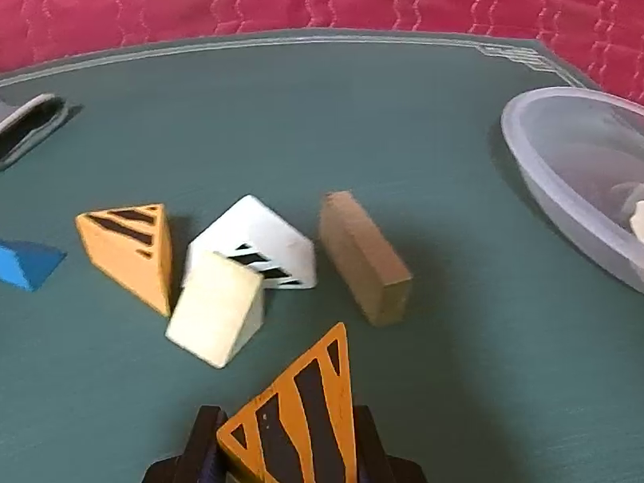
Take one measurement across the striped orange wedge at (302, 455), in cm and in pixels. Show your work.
Real size ≈ 2.5 cm
Endpoints: (232, 461), (357, 451)
Size in pixels = √((357 - 232)² + (461 - 451)²) = 125 px
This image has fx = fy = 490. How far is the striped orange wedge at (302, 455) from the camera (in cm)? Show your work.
Depth = focal length · real size / size in pixels = 490 · 2.5 / 125 = 9.8 cm
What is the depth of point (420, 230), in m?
0.239
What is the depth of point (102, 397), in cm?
17.3
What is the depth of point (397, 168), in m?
0.278
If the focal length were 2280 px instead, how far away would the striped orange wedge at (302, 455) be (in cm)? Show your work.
Depth = focal length · real size / size in pixels = 2280 · 2.5 / 125 = 45.6 cm
